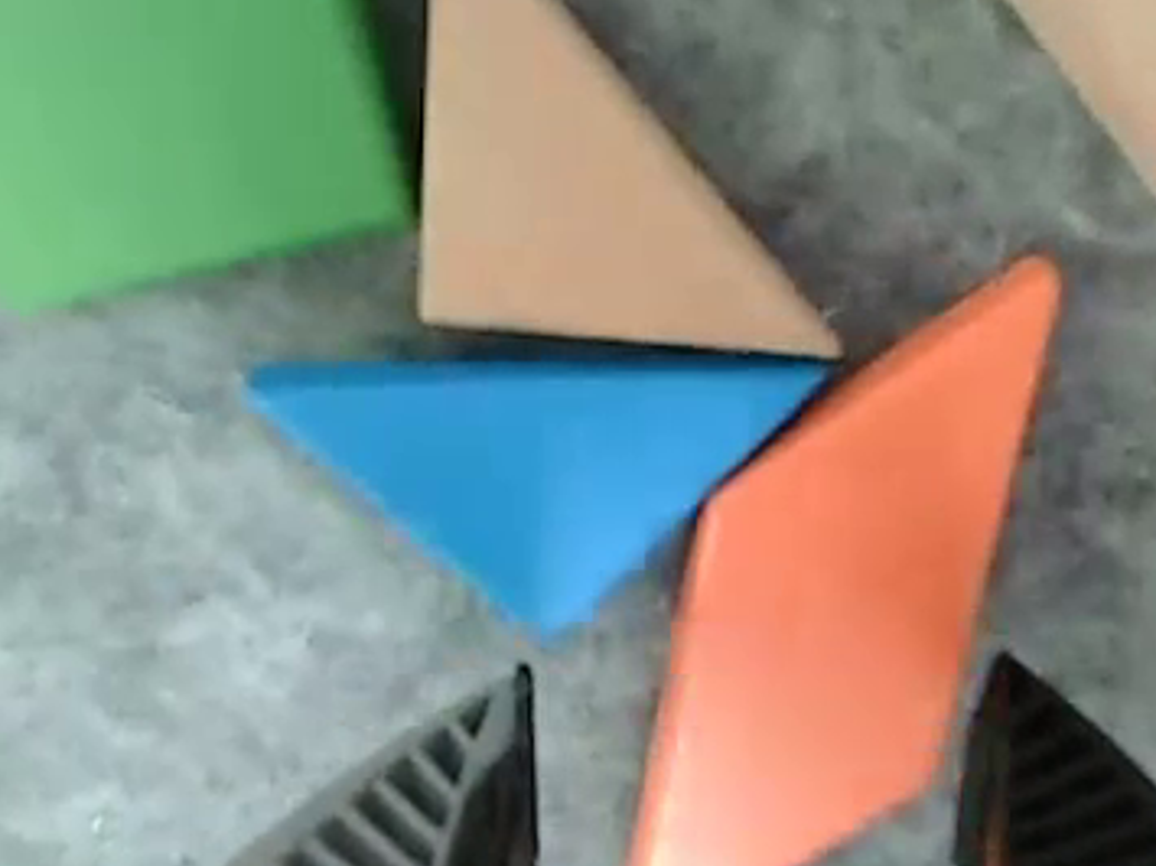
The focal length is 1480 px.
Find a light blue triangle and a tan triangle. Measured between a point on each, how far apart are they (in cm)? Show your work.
Light blue triangle: at (538, 457), depth ≈ 12.1 cm
Tan triangle: at (551, 177), depth ≈ 11.5 cm
Difference in the image plane ≈ 2.2 cm
Depth difference = 12.1 - 11.5 = 0.6 cm
Distance = √(difference in the image plane² + depth difference²) = √(2.2² + 0.6²) = 2.3 cm
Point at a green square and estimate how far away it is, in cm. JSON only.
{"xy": [122, 27], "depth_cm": 11.2}
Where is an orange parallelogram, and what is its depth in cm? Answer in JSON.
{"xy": [835, 590], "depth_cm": 12.4}
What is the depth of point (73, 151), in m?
0.115
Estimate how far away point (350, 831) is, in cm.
10.2
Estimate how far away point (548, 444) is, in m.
0.120
